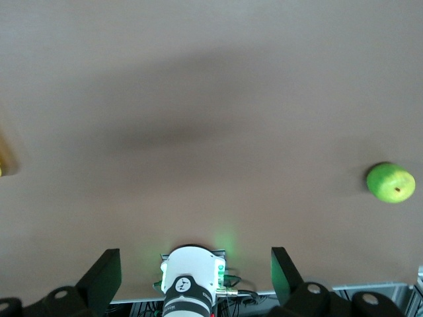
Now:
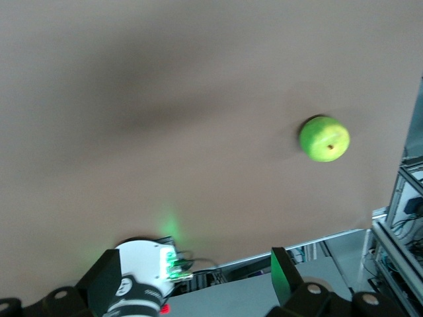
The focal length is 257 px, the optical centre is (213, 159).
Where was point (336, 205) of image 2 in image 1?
[384, 252]
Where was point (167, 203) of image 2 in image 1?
[234, 217]
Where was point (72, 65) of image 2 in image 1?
[207, 87]
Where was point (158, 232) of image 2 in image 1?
[215, 244]
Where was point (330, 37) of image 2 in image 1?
[410, 100]
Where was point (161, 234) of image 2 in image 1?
[217, 246]
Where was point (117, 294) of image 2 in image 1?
[178, 290]
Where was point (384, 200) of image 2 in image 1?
out of view
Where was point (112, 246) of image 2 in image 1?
[170, 248]
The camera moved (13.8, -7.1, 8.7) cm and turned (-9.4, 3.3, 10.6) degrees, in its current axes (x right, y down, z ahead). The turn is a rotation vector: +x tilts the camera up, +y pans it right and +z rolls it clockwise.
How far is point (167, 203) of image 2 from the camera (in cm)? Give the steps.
Match in image 1: (234, 217)
Lens distortion: small
Without the rotation = (234, 217) rotated by (9.4, -3.3, -10.6) degrees = (225, 171)
Shift in x = 225 − 167 = 58 px
Pixels from centre = 225 − 213 = 12 px
Depth = (focal length × move right − pixels from centre × move ahead) / shift = (257 × 13.8 − 12 × 8.7) / 58 = (3546.6 − 104.4) / 58 = 3442.2 / 58 = 59.3 cm
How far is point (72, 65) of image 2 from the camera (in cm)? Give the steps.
Match in image 1: (207, 87)
Lens distortion: small
Without the rotation = (207, 87) rotated by (9.4, -3.3, -10.6) degrees = (173, 43)
Shift in x = 173 − 72 = 101 px
Pixels from centre = 173 − 213 = -40 px
Depth = (focal length × move right − pixels from centre × move ahead) / shift = (257 × 13.8 − (-40) × 8.7) / 101 = (3546.6 − (-348)) / 101 = 3894.6 / 101 = 38.6 cm
